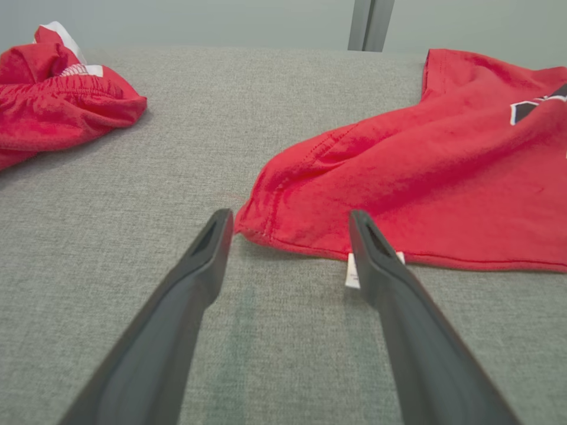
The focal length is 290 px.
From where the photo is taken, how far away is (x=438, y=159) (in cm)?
15.0

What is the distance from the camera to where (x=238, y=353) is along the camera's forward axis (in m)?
0.120

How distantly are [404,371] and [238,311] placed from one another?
3.20 inches

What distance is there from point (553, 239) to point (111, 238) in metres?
0.234

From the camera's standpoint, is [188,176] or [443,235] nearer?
[443,235]

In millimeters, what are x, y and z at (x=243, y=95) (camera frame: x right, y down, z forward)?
(-34, -99, 242)

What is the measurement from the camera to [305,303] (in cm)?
13.2

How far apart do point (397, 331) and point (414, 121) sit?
0.142 metres

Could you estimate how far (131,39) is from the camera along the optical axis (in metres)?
0.589

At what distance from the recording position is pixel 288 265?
0.469 ft

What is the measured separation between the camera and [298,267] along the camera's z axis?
142 millimetres

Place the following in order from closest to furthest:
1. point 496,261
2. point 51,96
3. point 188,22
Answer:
point 496,261, point 51,96, point 188,22

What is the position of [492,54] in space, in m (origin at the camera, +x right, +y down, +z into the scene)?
(0.458, -0.346, 0.603)

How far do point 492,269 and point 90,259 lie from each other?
0.201 meters

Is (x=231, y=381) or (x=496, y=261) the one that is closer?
(x=231, y=381)

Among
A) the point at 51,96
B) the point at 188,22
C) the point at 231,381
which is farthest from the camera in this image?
the point at 188,22

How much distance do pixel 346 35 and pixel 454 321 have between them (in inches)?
24.65

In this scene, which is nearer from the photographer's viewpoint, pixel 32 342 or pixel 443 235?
pixel 32 342

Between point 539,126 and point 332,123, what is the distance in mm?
132

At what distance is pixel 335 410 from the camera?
0.110 meters

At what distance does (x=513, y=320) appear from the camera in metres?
0.128

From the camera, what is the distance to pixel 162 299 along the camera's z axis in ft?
0.223

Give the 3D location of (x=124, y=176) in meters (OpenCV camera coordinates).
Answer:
(-0.099, -0.022, 0.178)
